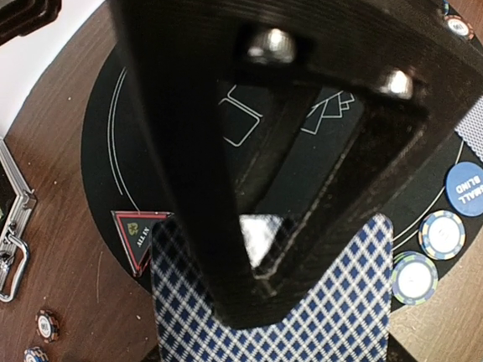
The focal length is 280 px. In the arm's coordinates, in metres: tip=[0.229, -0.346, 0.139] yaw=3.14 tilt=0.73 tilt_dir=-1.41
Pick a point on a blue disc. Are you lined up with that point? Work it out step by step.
Blue disc: pixel (468, 186)
Going straight down, the gripper lands at: (278, 330)
Gap right in the image ≈ 0.148 m
Gap up in the image ≈ 0.082 m
Image right, in the arm's axes = (cos(yaw), sin(yaw)) = (cos(3.14), sin(3.14)) = (-1.000, 0.002)
Image up, in the arm's axes = (-sin(yaw), cos(yaw)) = (-0.002, -1.000)
Move = gap right × image right + gap up × image up = 0.148 × (-1.000, 0.002) + 0.082 × (-0.002, -1.000) = (-0.148, -0.082) m
New position = tip + move = (0.229, -0.346) + (-0.148, -0.082) = (0.081, -0.428) m
Length of the move = √((-0.148)² + (-0.082)²) = 0.169 m
Lined up (within 0.02 m)? 0.169 ≥ 0.02, so no
